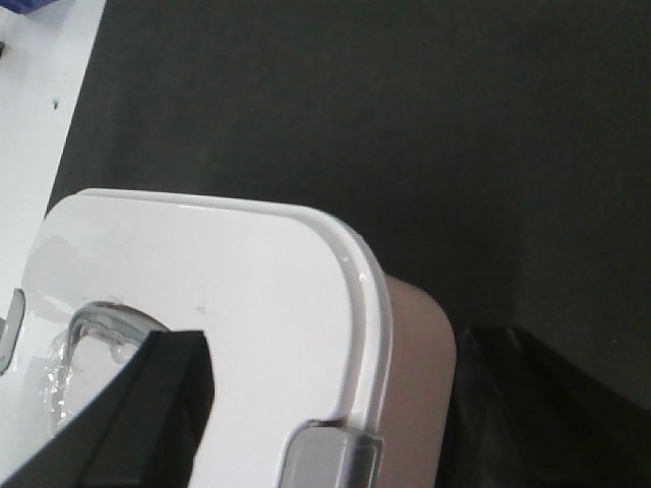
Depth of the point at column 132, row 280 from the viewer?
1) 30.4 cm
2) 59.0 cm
1) 30.4 cm
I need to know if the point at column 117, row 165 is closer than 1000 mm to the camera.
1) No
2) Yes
2) Yes
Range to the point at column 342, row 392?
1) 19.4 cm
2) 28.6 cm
1) 19.4 cm
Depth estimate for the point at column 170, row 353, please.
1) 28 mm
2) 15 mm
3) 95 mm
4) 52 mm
3) 95 mm
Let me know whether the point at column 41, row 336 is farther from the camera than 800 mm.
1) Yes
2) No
2) No
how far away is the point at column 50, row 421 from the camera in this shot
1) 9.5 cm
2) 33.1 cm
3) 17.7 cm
2) 33.1 cm
